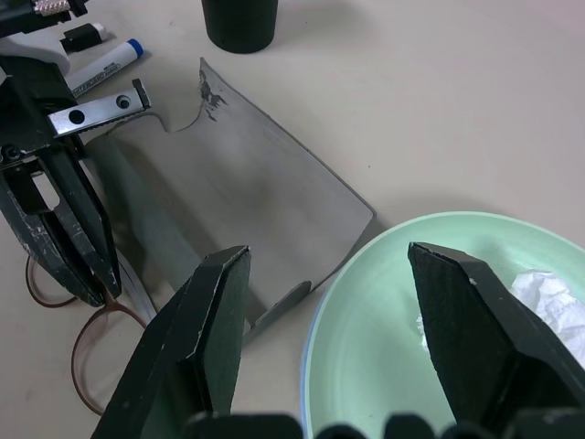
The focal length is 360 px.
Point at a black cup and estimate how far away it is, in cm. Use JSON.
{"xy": [240, 26], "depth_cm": 24.4}
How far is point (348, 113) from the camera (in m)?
0.26
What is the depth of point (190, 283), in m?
0.07
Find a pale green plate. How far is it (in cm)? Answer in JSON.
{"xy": [368, 370], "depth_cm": 17.4}
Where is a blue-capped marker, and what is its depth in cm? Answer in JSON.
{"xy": [86, 78], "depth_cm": 22.1}
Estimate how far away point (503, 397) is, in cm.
6.4
